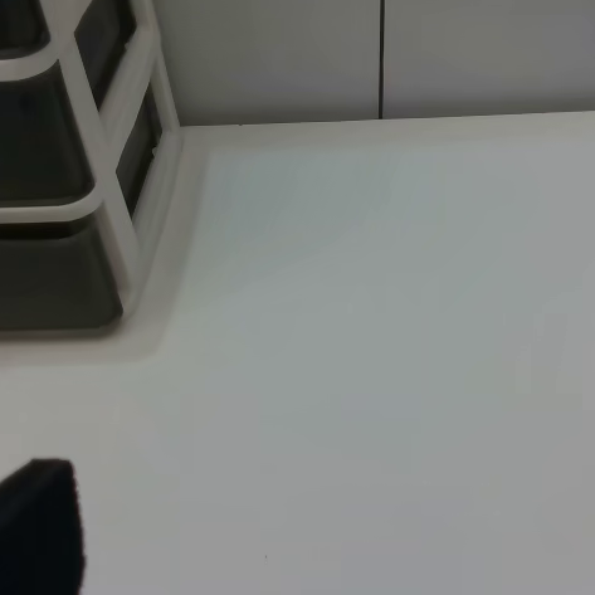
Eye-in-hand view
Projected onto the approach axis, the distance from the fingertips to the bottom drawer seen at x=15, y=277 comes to 0.327 m.
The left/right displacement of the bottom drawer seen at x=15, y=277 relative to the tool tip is 0.184 m to the left.
